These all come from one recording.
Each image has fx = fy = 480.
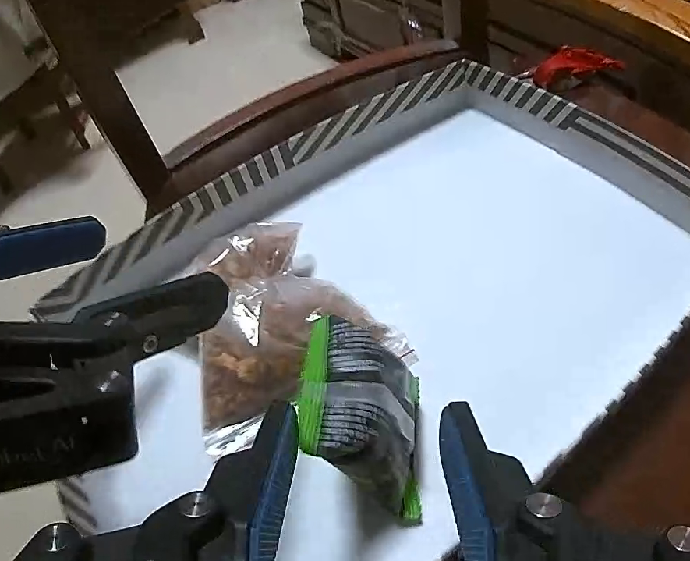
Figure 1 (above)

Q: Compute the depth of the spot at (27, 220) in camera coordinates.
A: 1166 mm
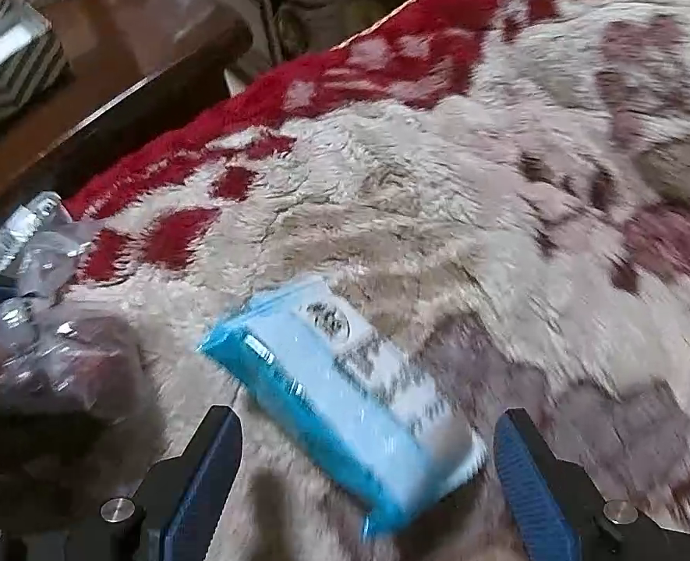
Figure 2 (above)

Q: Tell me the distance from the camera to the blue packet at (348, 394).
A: 115 mm
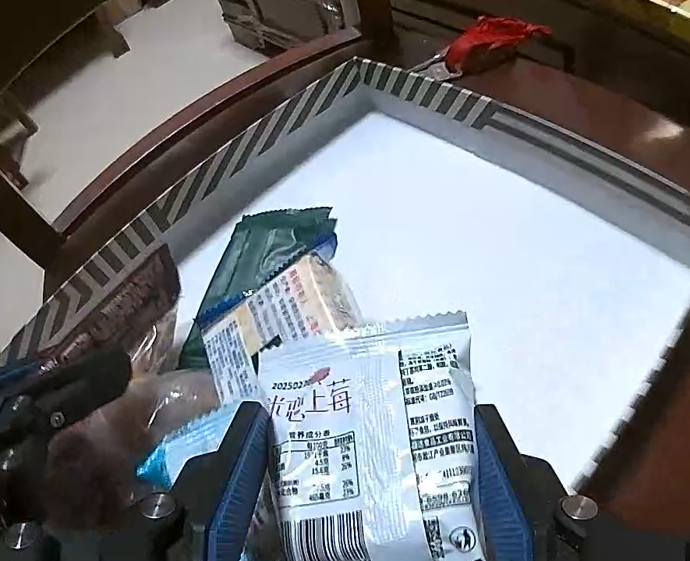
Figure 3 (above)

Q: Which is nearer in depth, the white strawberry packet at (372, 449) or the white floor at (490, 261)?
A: The white strawberry packet
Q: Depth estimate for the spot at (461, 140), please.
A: 244 mm
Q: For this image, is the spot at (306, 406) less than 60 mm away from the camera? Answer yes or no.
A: No
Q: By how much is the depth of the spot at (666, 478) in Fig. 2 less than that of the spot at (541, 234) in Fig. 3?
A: 86 mm
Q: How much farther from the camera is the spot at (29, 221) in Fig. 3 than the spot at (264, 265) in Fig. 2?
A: 110 mm
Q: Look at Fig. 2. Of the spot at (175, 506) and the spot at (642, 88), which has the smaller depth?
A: The spot at (175, 506)
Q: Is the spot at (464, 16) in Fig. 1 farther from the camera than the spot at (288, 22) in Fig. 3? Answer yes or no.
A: No
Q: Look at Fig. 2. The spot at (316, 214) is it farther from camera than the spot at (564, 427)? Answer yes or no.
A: Yes
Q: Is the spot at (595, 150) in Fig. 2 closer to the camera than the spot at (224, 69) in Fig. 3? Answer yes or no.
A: Yes
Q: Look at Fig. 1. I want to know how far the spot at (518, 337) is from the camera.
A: 202 mm
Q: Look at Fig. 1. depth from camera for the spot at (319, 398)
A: 140 mm
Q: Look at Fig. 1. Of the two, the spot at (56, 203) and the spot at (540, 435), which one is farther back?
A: The spot at (56, 203)
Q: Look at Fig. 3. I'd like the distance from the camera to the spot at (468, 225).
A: 217 mm
